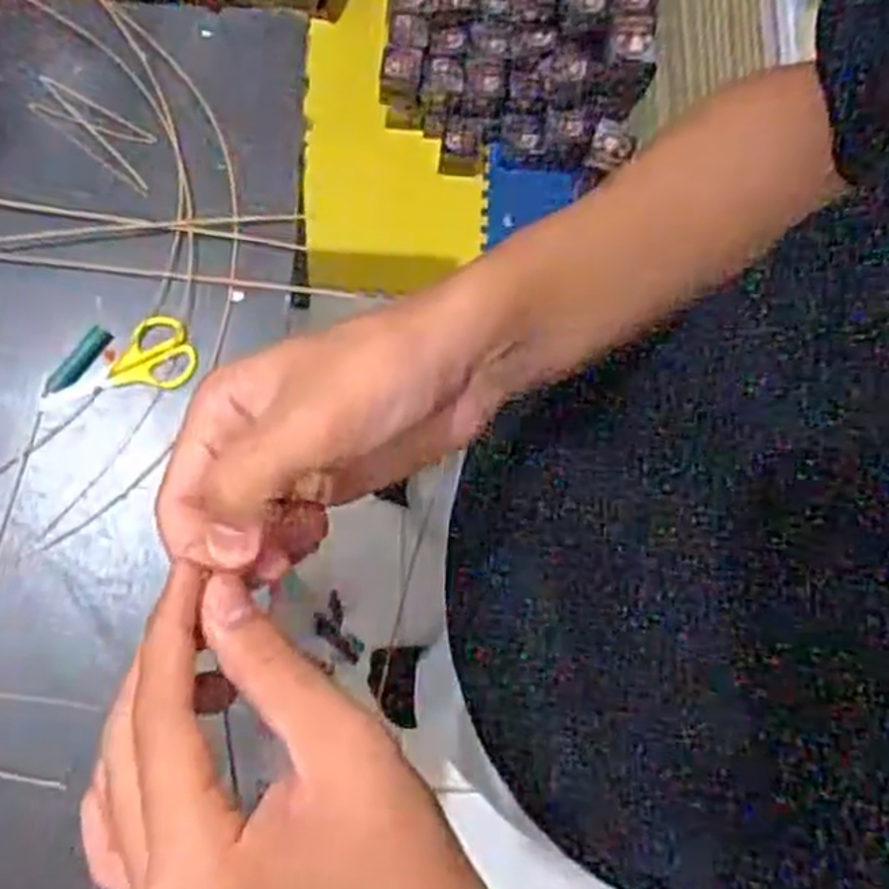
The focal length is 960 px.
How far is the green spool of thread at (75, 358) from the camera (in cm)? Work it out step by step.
Edge pixels: (106, 329), (47, 397)
Physical size ≈ 6.7 cm
Size in the image = sqrt((106 - 47)^2 + (397 - 329)^2) = 90 px
Distance from the camera = focal length * physical size / size in the image = 960 * 6.7 / 90 = 71.5 cm
